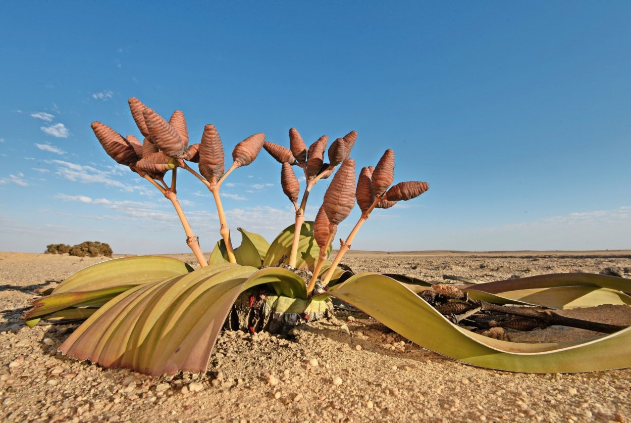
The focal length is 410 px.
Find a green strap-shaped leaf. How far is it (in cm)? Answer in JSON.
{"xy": [122, 273], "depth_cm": 48.5}
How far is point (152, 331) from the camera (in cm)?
33.3
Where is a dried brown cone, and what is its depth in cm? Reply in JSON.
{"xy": [340, 193], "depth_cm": 42.1}
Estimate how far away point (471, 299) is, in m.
0.45
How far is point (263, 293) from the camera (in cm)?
43.0
